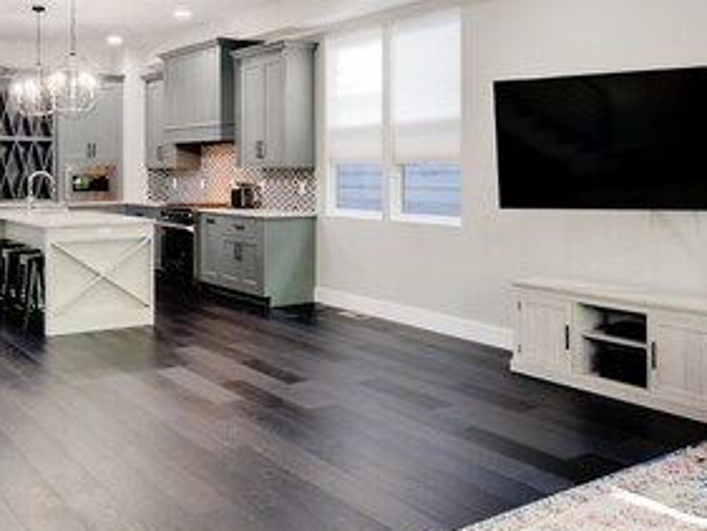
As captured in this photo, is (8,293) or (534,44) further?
(8,293)

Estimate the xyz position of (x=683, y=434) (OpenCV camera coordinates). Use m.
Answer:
(1.67, 0.83, 4.22)

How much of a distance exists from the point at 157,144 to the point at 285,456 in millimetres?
6841

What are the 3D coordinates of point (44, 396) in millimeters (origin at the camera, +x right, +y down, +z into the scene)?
(-1840, 753, 4702)

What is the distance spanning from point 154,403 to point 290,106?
3739 millimetres

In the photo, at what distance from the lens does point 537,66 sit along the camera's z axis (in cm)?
551

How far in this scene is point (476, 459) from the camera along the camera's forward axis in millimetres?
3819

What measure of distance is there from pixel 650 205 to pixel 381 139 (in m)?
2.85

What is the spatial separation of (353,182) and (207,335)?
6.87 feet

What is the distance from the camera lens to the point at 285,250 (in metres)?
7.52

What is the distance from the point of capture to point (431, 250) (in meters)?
6.51

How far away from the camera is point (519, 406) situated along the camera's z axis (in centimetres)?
460

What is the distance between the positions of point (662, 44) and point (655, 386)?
2.04 metres

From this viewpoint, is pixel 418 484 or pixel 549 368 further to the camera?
pixel 549 368

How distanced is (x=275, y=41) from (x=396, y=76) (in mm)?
1688

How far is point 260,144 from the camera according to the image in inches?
309

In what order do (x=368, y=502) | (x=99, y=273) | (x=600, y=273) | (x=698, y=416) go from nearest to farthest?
(x=368, y=502) → (x=698, y=416) → (x=600, y=273) → (x=99, y=273)

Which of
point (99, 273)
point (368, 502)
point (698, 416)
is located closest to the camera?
point (368, 502)

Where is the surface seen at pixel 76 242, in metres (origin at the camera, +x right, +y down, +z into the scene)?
(-2.27, -0.20, 6.35)

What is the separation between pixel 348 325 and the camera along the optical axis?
6714 millimetres

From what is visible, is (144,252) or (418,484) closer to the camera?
(418,484)

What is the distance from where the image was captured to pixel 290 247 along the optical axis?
24.8 feet

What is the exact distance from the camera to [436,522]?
3.18 metres
